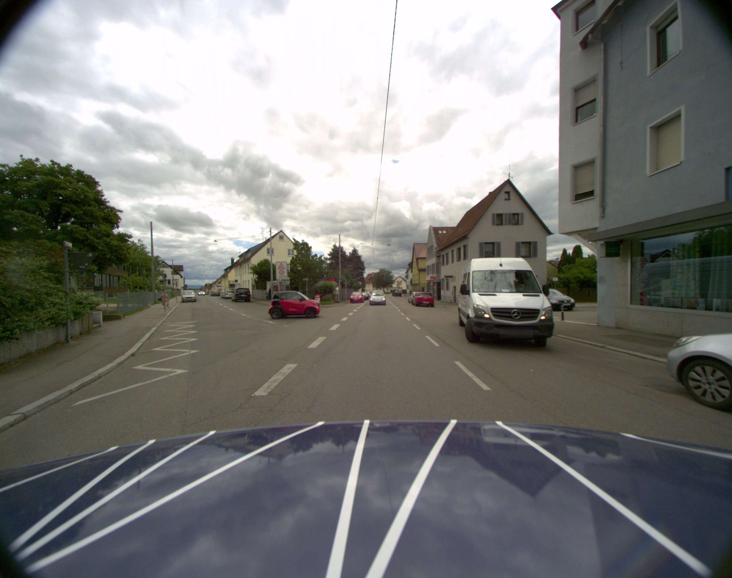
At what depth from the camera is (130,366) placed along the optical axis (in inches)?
244

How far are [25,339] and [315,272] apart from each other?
22.7 meters

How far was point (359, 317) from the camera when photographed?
1554 cm

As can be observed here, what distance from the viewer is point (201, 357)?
6917 millimetres

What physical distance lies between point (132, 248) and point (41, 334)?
1586 centimetres

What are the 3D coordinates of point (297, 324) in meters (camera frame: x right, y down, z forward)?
(-3.43, 1.59, 12.59)

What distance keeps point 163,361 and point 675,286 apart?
1446cm

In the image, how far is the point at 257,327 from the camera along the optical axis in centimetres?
1168

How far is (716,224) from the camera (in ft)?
19.2

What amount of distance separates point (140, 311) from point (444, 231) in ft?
127

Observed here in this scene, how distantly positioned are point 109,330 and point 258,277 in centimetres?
3027

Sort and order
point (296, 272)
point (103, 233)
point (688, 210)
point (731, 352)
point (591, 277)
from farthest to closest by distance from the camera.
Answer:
point (296, 272) > point (591, 277) > point (103, 233) > point (688, 210) > point (731, 352)

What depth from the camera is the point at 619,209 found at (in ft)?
29.3

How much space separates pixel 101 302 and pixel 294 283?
66.6 ft

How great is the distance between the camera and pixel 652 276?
10.5m

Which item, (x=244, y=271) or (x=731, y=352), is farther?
(x=244, y=271)

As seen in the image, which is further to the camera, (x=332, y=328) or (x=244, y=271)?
(x=244, y=271)

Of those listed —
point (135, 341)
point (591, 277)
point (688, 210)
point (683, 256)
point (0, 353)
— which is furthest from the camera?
point (591, 277)

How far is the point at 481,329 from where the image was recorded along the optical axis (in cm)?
649

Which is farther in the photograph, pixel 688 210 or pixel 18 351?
pixel 688 210

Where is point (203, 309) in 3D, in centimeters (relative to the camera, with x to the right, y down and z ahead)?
(-1455, 155, 2278)

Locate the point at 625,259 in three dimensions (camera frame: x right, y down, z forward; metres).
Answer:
(8.76, -1.11, 8.72)

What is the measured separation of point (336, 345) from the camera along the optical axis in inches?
307
